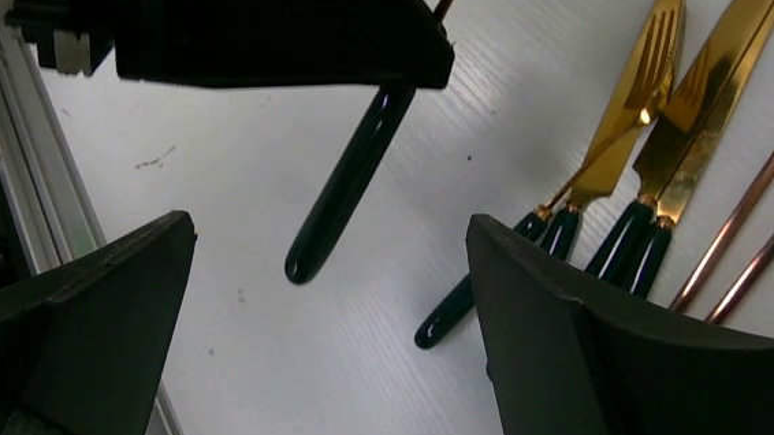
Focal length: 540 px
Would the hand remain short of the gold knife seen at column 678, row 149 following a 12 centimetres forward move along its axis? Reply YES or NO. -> NO.
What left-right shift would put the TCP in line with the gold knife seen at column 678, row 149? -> 14.0 centimetres right.
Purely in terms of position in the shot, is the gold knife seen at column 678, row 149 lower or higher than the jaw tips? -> Higher.
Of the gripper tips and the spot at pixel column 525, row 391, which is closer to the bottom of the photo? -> The spot at pixel column 525, row 391.
